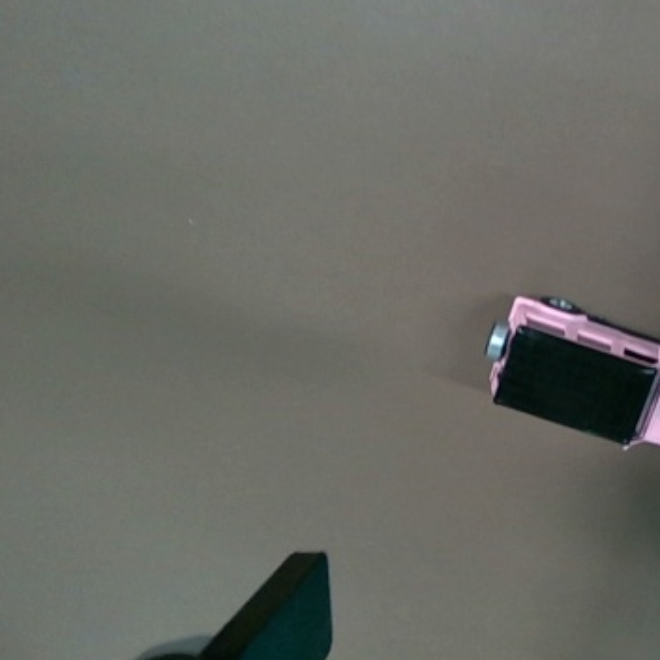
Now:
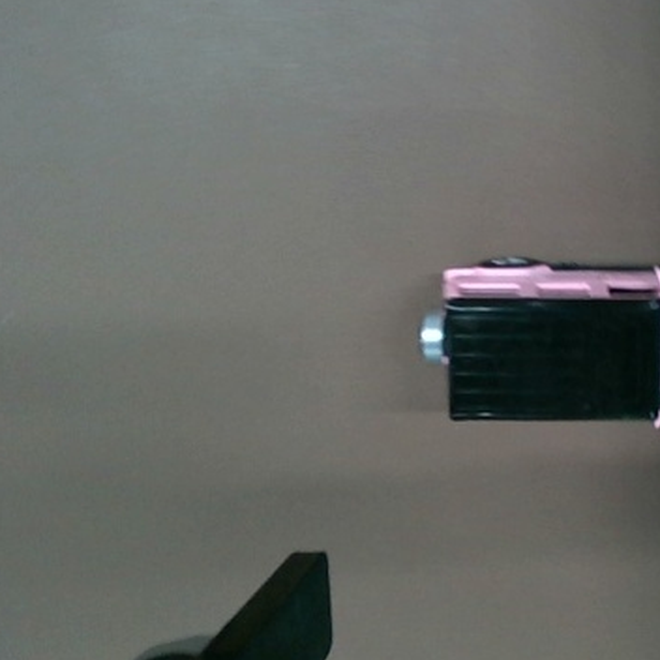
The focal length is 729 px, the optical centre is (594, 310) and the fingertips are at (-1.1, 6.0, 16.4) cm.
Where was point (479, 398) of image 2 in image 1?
[516, 395]
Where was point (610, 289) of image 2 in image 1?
[625, 350]
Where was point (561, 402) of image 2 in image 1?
[570, 415]
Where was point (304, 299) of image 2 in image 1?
[409, 278]
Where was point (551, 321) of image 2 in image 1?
[581, 361]
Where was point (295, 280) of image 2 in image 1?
[407, 263]
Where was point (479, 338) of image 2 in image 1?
[530, 356]
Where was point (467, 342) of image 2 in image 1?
[521, 356]
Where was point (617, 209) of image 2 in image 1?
[645, 291]
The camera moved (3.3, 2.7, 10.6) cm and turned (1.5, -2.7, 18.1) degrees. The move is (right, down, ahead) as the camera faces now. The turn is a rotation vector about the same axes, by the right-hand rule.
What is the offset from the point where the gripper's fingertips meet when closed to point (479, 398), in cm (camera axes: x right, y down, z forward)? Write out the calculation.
Same point in image 1: (516, 395)
Lens distortion: small
Corrected for the turn = (516, 395) rotated by (-1.5, 2.7, -18.1) degrees = (583, 429)
Parallax in x = 583 - 479 = 104 px
Pixels from centre = 583 - 594 = -11 px
Depth = (focal length · move right - pixels from centre · move ahead) / parallax = (729 · 3.3 - (-11) · 10.6) / 104 = (2405.7 - (-116.6)) / 104 = 2522.3 / 104 = 24.3 cm
Right of the camera = (x - centre x) · depth / focal length = (479 - 594) · 24.3 / 729 = -3.8 cm
Down from the camera = (y - centre y) · depth / focal length = (398 - 310) · 24.3 / 729 = 2.9 cm
From the fingertips = (right, down, depth) - fingertips = (-3.8, 2.9, 24.3) - (-1.1, 6.0, 16.4) = (-2.7, -3.1, 7.9) cm
Between the fingers? no
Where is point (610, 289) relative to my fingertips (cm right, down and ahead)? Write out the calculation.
Same point in image 1: (625, 350)
Lens distortion: small
Corrected for the turn = (625, 350) rotated by (-1.5, 2.7, -18.1) degrees = (673, 352)
Parallax in x = 673 - 610 = 63 px
Pixels from centre = 673 - 594 = 79 px
Depth = (focal length · move right - pixels from centre · move ahead) / parallax = (729 · 3.3 - 79 · 10.6) / 63 = (2405.7 - 837.4) / 63 = 1568.3 / 63 = 24.9 cm
Right of the camera = (x - centre x) · depth / focal length = (610 - 594) · 24.9 / 729 = 0.5 cm
Down from the camera = (y - centre y) · depth / focal length = (289 - 310) · 24.9 / 729 = -0.7 cm
From the fingertips = (right, down, depth) - fingertips = (0.5, -0.7, 24.9) - (-1.1, 6.0, 16.4) = (1.6, -6.7, 8.5) cm
Between the fingers? no
